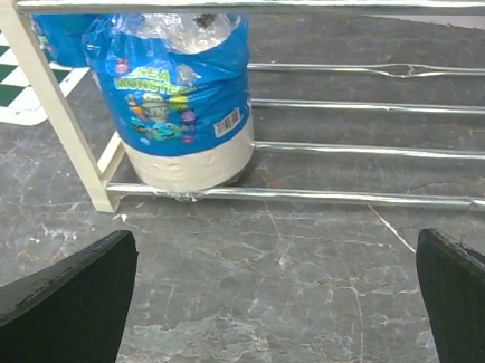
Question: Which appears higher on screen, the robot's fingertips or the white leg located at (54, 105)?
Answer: the white leg located at (54, 105)

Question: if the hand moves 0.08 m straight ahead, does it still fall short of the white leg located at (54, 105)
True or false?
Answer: true

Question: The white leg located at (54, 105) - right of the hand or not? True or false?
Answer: false

